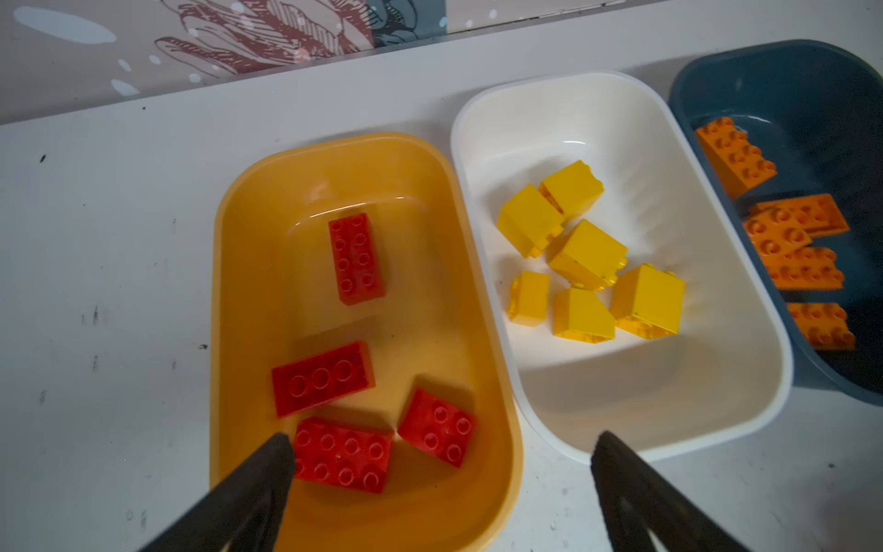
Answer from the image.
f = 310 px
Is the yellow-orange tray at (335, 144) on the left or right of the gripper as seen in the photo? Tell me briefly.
Going by the photo, left.
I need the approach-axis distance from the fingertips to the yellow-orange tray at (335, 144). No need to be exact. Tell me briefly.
Close to 0.18 m.
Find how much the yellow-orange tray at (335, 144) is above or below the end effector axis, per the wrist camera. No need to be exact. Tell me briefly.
Estimate: 0.06 m up.
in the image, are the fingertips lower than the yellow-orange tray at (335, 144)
Yes.
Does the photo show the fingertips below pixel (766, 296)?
Yes.
